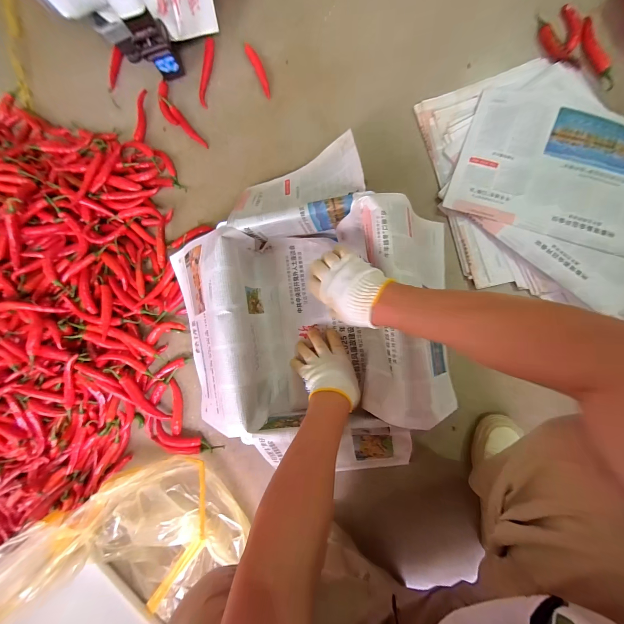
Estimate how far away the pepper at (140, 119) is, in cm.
68.5
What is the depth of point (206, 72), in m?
0.660
